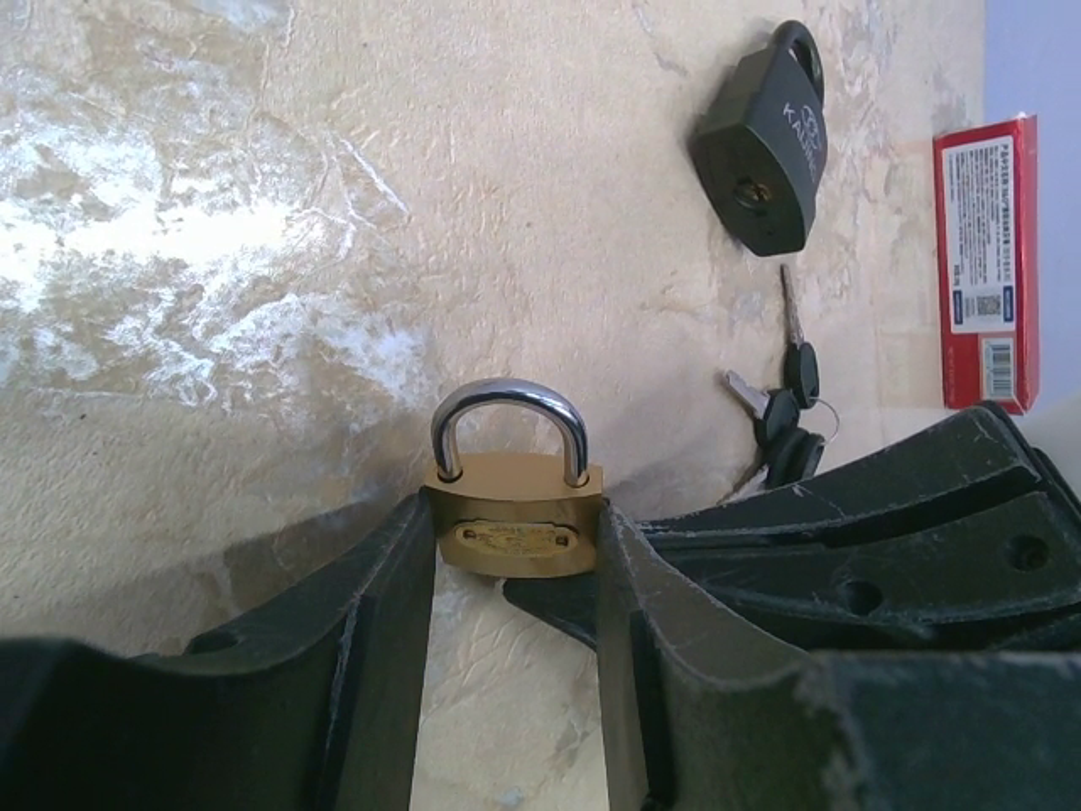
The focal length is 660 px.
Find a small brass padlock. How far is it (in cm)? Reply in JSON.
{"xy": [512, 514], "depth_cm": 13.8}
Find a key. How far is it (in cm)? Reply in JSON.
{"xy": [774, 409], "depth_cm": 27.0}
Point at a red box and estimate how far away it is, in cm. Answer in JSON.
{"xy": [985, 164], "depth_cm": 39.6}
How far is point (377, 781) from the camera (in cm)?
9.0
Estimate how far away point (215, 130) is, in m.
0.120
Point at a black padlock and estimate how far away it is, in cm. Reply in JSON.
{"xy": [760, 139], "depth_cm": 20.6}
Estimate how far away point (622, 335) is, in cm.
20.7
